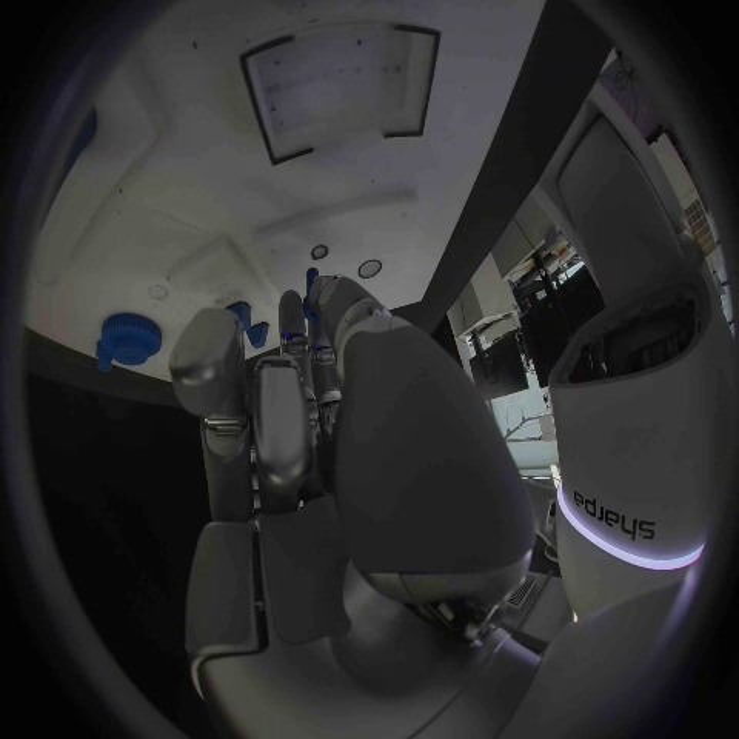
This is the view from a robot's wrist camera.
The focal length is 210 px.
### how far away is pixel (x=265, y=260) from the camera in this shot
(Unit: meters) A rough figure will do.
0.13 meters

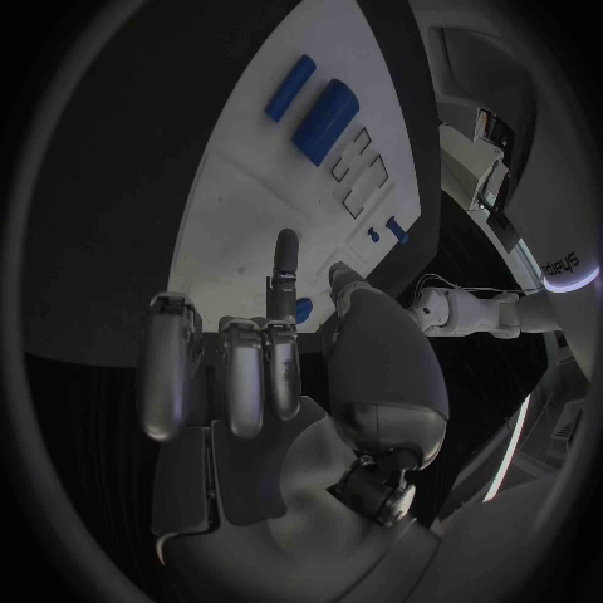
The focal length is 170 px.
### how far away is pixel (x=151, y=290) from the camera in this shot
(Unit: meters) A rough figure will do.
0.17 meters

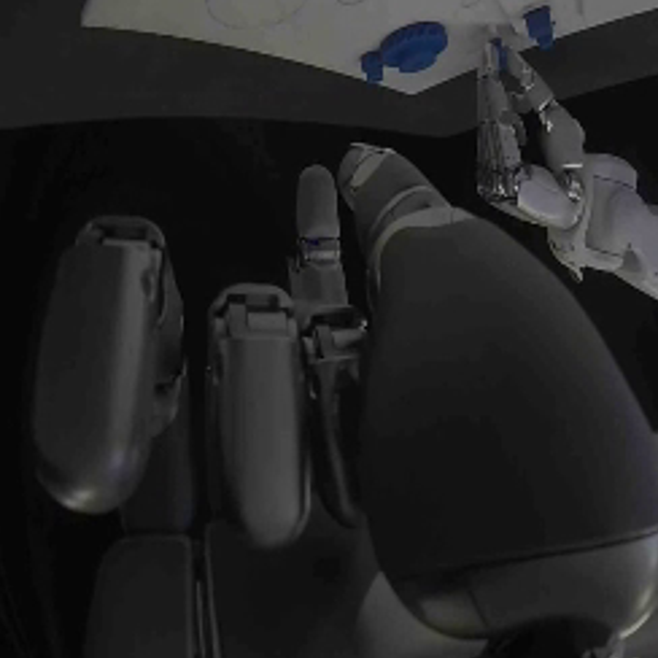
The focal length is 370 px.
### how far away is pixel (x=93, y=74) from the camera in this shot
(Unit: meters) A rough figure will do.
0.20 meters

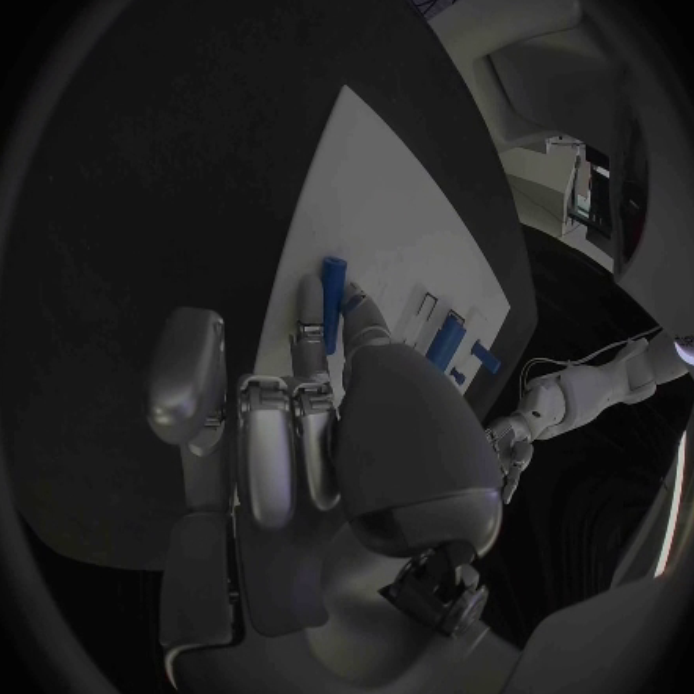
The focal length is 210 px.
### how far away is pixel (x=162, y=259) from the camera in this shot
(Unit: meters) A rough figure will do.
0.08 meters

